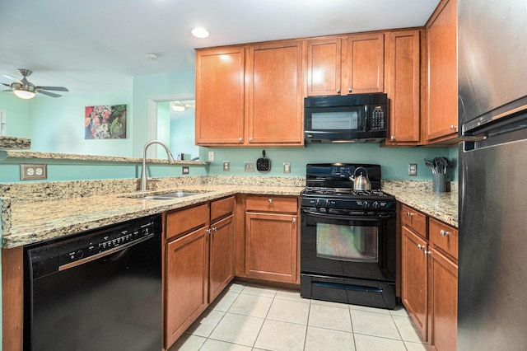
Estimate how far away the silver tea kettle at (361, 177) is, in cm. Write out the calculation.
Opposite edges: (360, 166), (360, 191)
True span ≈ 23.1 cm
Span in pixels = 191 - 166 = 25 px
Focal length ≈ 240 px
Depth = focal length · true span / span in pixels = 240 · 23.1 / 25 = 221.8 cm
